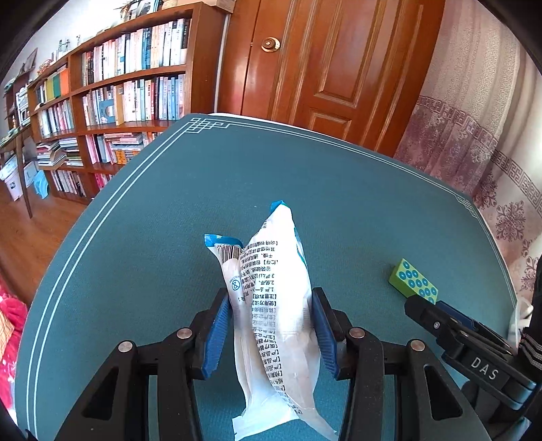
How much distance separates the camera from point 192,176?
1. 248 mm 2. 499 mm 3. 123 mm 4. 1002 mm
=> 1. 248 mm
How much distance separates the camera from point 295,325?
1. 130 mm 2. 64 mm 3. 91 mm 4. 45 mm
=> 3. 91 mm
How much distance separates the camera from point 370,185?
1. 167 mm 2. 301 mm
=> 2. 301 mm
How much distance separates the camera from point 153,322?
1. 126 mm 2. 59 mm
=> 1. 126 mm
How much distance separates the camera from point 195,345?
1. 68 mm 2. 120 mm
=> 1. 68 mm
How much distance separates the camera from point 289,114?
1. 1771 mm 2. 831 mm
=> 2. 831 mm
